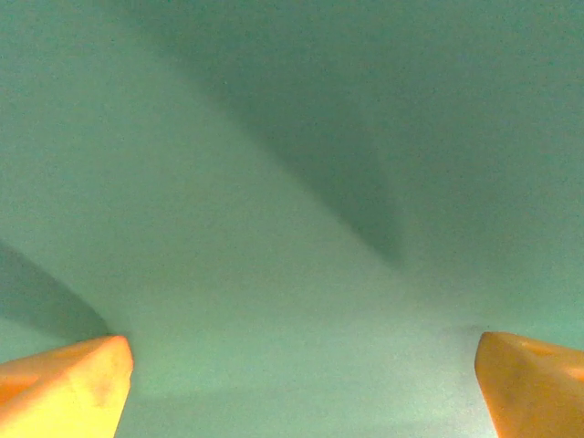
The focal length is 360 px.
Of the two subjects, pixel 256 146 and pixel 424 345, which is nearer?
pixel 256 146

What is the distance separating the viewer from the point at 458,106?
77mm

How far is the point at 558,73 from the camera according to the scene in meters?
0.075

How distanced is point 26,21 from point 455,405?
145 millimetres

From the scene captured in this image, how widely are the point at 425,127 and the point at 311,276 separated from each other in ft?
0.145

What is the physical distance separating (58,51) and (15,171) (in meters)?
0.027

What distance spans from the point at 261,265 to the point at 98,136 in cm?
4.6

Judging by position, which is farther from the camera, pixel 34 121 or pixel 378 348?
pixel 378 348

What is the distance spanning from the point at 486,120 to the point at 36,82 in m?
0.094

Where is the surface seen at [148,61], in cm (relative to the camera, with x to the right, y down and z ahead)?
(-2.9, -3.1, 7.0)

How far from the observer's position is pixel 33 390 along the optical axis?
64mm

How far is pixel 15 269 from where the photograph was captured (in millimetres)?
84

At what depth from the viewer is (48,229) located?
81mm

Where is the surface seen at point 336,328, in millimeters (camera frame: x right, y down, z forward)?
(11, 29, 97)

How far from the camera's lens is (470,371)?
10.6 centimetres

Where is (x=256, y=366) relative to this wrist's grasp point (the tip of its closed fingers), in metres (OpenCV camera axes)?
(-0.012, 0.006, 0.007)

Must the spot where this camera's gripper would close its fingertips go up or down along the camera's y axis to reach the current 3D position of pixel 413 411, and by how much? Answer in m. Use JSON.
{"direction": "down", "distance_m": 0.025}

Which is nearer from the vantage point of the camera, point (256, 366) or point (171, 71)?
point (171, 71)

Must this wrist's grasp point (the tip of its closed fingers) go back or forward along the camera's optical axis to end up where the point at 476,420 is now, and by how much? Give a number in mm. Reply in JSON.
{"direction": "forward", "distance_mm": 21}

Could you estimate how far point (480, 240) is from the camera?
0.089 m

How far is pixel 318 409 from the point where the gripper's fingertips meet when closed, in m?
0.027

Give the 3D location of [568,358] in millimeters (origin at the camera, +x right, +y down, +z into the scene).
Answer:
(56, 28, 73)

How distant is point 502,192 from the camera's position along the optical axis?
0.085m

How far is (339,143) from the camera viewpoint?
0.257ft

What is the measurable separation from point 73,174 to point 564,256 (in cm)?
12.1
